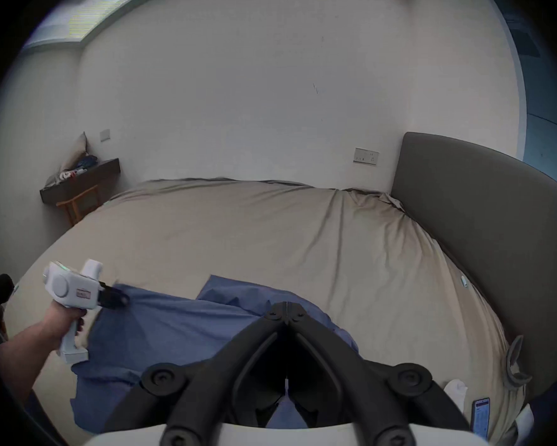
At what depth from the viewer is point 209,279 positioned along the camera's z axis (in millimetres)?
433

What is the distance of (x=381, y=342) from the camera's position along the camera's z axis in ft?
0.936

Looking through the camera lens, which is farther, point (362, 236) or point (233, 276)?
point (362, 236)

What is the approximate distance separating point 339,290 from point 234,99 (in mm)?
1155

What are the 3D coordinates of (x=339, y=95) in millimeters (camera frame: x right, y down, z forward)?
(363, -791, 887)

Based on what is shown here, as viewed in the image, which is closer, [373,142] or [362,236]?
[362,236]

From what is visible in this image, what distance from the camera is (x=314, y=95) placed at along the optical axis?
905 mm

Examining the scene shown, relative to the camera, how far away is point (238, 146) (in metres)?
1.083

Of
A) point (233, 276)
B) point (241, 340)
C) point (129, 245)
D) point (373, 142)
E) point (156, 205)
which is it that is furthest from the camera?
point (373, 142)

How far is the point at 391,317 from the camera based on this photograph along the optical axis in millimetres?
338

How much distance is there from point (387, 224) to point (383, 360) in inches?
26.23

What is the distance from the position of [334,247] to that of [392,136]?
97.1cm

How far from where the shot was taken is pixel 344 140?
1029mm

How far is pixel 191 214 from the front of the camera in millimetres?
743

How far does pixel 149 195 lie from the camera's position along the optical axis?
3.048ft

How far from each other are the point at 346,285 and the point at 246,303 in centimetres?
26.6

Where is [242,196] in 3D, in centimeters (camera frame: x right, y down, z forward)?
(-19.5, -14.3, 94.1)

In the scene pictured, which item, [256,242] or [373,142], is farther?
[373,142]

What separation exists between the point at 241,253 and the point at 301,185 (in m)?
0.765

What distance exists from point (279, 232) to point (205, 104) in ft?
3.239

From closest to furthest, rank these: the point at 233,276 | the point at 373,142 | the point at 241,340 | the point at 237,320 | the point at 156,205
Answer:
the point at 241,340
the point at 237,320
the point at 233,276
the point at 156,205
the point at 373,142

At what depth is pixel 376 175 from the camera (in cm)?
111.7

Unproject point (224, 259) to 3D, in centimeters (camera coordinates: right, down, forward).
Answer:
(-15.7, 10.6, 50.4)
